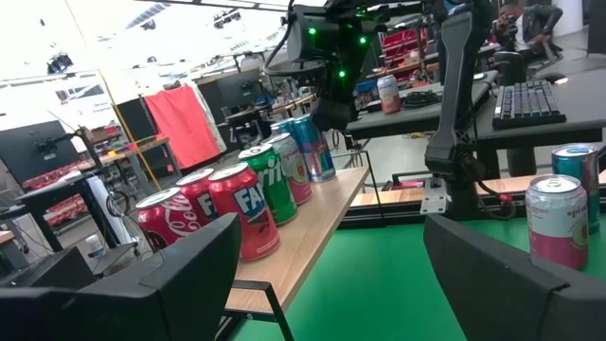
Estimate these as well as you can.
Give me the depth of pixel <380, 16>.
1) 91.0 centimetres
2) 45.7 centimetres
2) 45.7 centimetres
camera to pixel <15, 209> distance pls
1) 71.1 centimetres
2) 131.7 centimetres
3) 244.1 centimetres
3) 244.1 centimetres
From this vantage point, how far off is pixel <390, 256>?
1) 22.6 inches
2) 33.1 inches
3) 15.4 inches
1) 22.6 inches
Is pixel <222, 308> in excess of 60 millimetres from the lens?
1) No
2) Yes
2) Yes
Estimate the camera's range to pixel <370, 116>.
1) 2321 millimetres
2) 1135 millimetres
2) 1135 millimetres
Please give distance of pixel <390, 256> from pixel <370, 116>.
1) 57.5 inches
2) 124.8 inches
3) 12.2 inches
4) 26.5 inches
4) 26.5 inches
